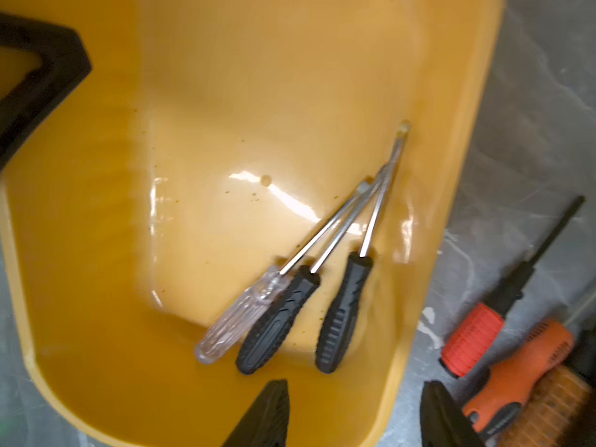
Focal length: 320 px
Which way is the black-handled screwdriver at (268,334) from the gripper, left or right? left
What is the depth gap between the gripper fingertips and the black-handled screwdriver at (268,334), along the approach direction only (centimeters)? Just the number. 7.4
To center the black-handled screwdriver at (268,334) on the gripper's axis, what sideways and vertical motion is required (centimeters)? left by 4.5 / down by 5.2
